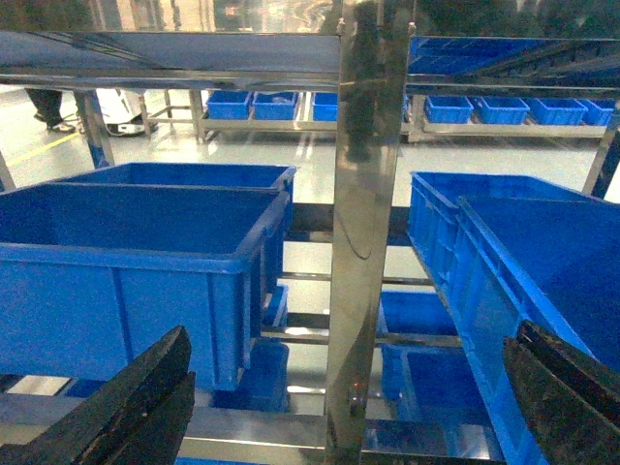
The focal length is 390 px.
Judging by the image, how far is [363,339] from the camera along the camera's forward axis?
1.026 feet

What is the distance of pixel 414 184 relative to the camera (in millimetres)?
972

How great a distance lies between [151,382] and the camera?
0.08 meters

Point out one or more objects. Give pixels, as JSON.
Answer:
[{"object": "shelf", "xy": [363, 194]}]

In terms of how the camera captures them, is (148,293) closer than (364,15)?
No

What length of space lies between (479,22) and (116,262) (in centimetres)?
36.2

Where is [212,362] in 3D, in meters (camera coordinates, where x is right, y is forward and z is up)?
(-0.117, 0.434, -0.134)

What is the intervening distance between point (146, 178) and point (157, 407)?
1.10 m

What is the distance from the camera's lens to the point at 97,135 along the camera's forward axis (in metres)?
1.02

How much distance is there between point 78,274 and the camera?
1.327ft

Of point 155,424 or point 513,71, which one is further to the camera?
point 513,71

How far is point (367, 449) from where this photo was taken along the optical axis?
0.40 m

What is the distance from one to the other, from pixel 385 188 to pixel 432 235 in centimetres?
54.5

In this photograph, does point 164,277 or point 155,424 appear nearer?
point 155,424

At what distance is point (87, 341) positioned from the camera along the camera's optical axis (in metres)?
0.45

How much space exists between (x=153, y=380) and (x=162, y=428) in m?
0.01

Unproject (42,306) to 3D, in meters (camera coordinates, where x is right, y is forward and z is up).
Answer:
(-0.305, 0.431, -0.071)

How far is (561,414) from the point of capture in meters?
0.08
